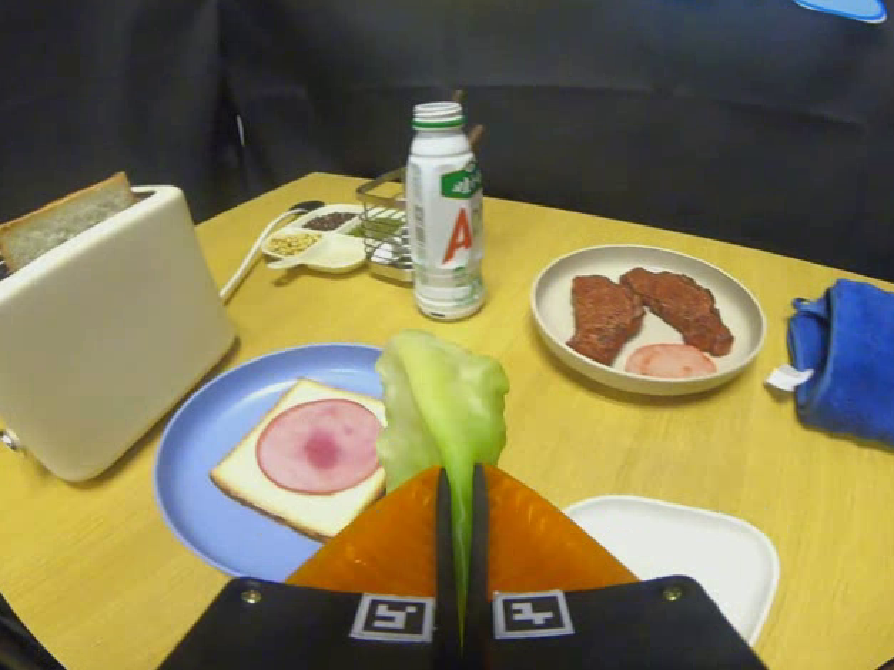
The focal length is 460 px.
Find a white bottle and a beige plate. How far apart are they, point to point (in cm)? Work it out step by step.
White bottle: pixel (445, 214), depth ≈ 36.0 cm
Beige plate: pixel (648, 317), depth ≈ 38.1 cm
Gap in the image plane ≈ 20.2 cm
Depth gap = 38.1 − 36.0 = 2.1 cm
Straight-line distance = √(gap in the image plane² + depth gap²) = √(20.2² + 2.1²) = 20.3 cm
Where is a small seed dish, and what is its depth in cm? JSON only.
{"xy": [314, 245], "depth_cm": 51.4}
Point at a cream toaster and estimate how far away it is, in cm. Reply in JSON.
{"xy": [89, 341], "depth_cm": 21.5}
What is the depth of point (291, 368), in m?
0.324
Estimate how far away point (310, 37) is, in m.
0.716
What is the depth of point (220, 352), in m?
0.333
